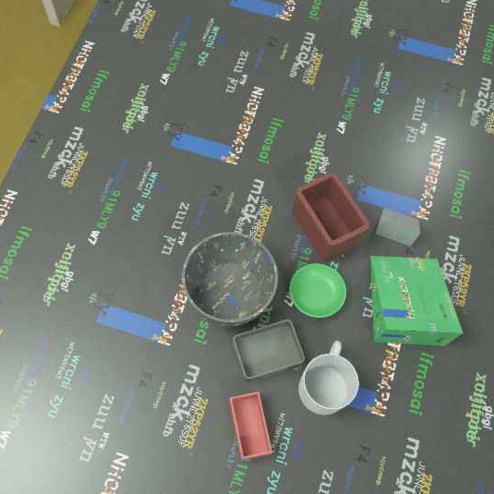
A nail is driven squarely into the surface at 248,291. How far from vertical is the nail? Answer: 0 degrees
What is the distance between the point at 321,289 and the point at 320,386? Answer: 15.0 centimeters
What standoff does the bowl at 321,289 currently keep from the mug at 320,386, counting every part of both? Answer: 4.7 centimeters
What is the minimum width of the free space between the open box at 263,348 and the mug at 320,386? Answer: 1.1 centimeters
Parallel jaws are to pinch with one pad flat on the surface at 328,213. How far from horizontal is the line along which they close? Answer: 90 degrees
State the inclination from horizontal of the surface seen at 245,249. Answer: 77 degrees
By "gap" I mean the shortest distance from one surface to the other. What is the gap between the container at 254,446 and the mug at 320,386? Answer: 5.9 centimeters
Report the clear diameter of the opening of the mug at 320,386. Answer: 7.2 centimeters
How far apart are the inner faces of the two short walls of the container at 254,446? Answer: 7.9 centimeters
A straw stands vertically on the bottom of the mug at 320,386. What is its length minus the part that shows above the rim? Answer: 7.0 centimeters
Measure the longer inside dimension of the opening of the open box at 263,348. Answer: 8.8 centimeters
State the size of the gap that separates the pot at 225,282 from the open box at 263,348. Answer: 1.3 centimeters
